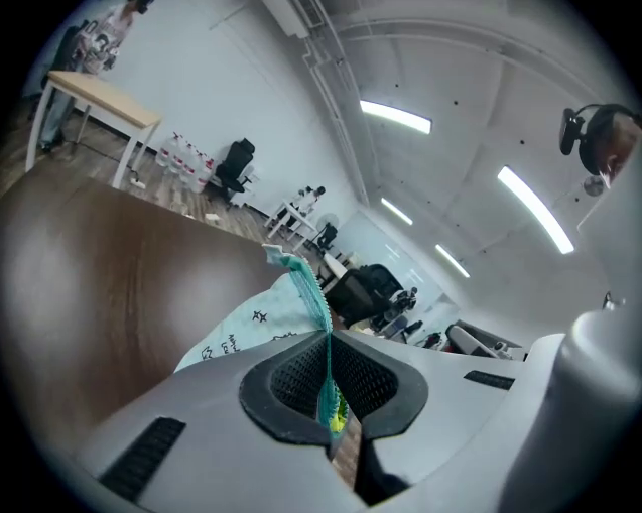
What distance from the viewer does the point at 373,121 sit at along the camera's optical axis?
296.0 cm

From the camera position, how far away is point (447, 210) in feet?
11.001

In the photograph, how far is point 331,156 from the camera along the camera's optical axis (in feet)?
12.103

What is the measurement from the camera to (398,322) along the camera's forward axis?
4190 millimetres

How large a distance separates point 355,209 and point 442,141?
4.248 metres

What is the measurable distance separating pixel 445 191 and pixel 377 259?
3082mm

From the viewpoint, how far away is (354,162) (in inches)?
143.75

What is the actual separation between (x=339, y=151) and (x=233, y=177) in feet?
9.314

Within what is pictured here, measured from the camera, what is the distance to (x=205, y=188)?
225.6cm

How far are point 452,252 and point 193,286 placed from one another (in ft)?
20.525

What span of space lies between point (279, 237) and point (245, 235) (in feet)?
4.235

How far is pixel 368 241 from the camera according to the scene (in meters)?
5.529

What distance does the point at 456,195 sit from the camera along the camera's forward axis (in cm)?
274.3

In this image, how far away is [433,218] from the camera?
4154 millimetres

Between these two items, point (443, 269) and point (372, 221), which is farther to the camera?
point (372, 221)

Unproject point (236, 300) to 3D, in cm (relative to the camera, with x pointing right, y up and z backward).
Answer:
(-23.8, -12.5, -38.9)

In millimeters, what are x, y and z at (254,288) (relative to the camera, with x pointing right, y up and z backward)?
(-225, -109, -488)

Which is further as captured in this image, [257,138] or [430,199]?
[430,199]

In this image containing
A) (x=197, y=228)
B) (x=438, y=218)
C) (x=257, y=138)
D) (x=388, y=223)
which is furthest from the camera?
(x=388, y=223)

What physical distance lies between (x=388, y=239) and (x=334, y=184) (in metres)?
2.747

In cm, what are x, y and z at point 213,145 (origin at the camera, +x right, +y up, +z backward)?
(-190.2, 193.7, -199.9)

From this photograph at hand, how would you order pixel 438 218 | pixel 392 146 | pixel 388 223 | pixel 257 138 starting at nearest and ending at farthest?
pixel 257 138, pixel 392 146, pixel 438 218, pixel 388 223

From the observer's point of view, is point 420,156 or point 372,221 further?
point 372,221
